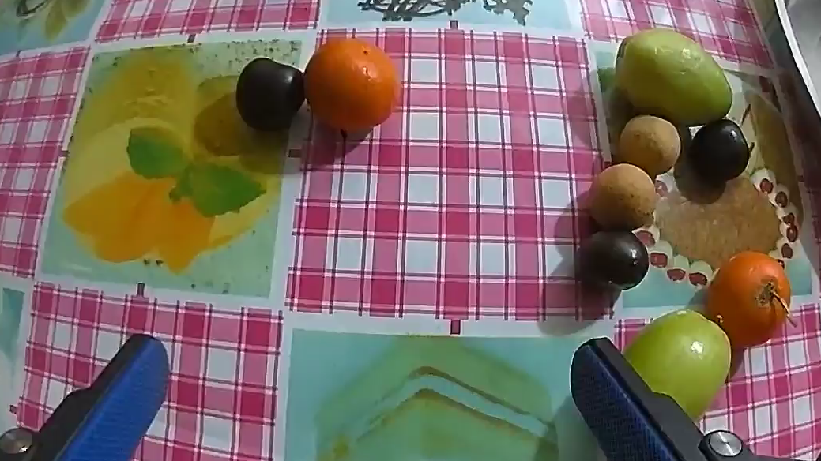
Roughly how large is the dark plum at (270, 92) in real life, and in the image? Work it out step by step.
True size ≈ 2.8 cm
Edge pixels: (257, 131), (280, 63)
Size in the image = √((280 − 257)² + (131 − 63)²) = 72 px
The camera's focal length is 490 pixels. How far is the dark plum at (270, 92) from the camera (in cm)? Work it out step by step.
Depth = focal length × true size ÷ size in the image = 490 × 2.8 ÷ 72 = 19.1 cm
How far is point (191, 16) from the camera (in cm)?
22.1
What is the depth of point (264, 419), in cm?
15.8
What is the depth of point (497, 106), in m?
0.193
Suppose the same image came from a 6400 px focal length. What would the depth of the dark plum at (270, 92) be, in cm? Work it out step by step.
Depth = focal length × true size ÷ size in the image = 6400 × 2.8 ÷ 72 = 248.9 cm
